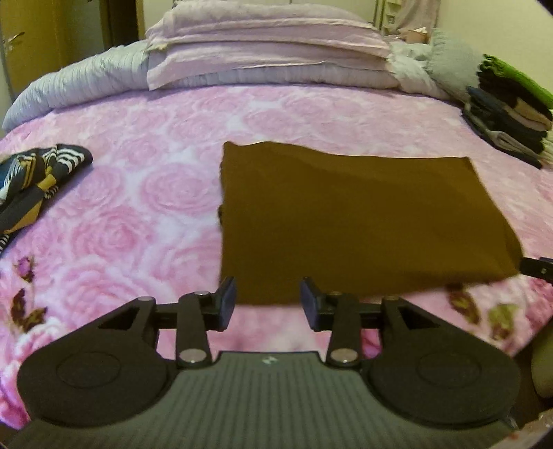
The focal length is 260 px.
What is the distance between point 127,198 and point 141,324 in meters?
0.294

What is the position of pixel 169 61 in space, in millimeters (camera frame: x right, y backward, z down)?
(-270, -559, -422)

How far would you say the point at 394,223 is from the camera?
0.289 meters

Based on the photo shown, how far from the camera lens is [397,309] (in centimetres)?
8.2

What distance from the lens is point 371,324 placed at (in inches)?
3.55

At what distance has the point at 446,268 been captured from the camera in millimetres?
240

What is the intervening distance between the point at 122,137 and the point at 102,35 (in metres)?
3.212

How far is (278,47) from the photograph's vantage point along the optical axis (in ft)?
1.998

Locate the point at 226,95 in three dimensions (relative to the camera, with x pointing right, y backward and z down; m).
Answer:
(-0.112, -0.601, -0.315)

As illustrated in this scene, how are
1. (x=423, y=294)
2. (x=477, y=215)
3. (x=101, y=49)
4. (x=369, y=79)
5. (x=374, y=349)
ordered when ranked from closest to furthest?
1. (x=374, y=349)
2. (x=423, y=294)
3. (x=477, y=215)
4. (x=369, y=79)
5. (x=101, y=49)

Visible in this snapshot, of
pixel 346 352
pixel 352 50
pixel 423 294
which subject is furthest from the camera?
pixel 352 50

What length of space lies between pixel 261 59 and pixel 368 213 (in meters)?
0.561

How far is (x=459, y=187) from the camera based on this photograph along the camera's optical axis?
13.34 inches

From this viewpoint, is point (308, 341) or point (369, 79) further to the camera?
point (369, 79)

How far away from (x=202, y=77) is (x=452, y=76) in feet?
2.990

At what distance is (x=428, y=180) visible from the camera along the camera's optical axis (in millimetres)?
352

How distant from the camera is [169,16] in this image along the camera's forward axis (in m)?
0.508

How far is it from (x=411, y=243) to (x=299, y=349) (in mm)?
179

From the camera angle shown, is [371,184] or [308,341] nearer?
[308,341]

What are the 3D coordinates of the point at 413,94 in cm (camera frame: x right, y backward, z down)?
(53.6, -77.3, -46.5)

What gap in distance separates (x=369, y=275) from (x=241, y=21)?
27.07 inches

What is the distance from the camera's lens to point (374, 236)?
27.2cm

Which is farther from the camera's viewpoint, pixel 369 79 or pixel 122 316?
pixel 369 79
